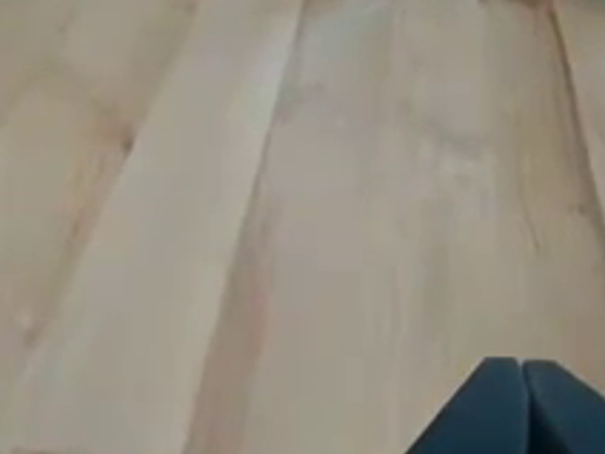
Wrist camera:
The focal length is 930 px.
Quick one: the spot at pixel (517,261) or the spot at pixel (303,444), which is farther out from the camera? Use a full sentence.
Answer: Of the spot at pixel (303,444) and the spot at pixel (517,261), the one with the larger depth is the spot at pixel (517,261).
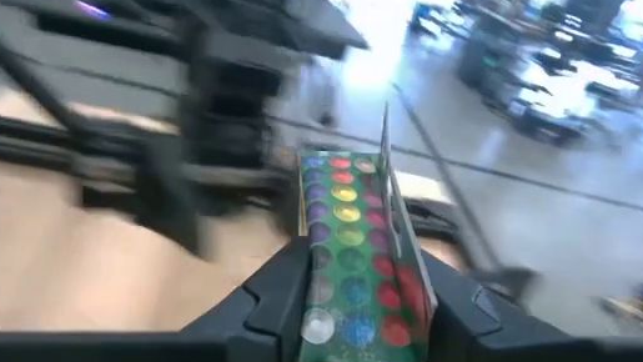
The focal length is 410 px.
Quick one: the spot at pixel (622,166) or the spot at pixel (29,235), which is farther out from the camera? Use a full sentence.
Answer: Of the spot at pixel (29,235) and the spot at pixel (622,166), the one with the larger depth is the spot at pixel (622,166).
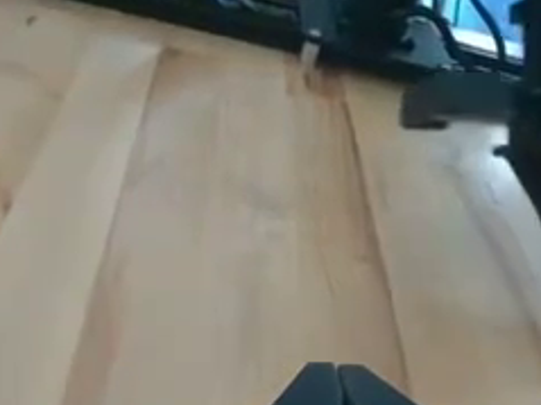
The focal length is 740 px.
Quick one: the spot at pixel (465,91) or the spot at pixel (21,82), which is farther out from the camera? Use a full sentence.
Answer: Of the spot at pixel (21,82) and the spot at pixel (465,91), the one with the larger depth is the spot at pixel (21,82).
